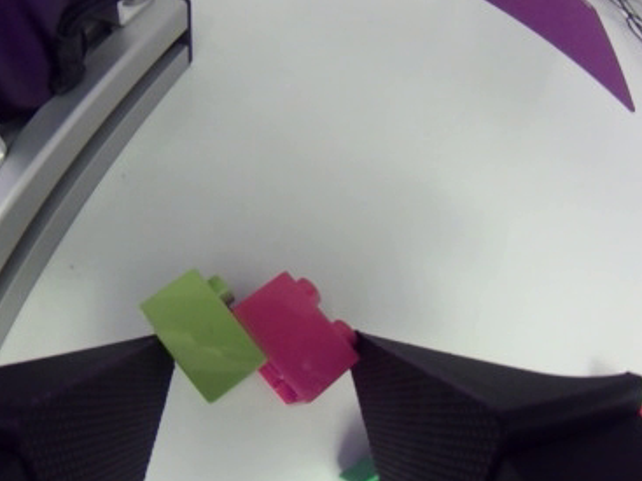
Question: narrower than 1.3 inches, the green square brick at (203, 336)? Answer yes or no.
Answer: yes

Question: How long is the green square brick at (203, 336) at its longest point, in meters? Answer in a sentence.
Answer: The span of the green square brick at (203, 336) along its longest direction is 0.034 meters.

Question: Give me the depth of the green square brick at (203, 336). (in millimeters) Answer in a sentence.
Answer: The depth of the green square brick at (203, 336) is 110 millimeters.

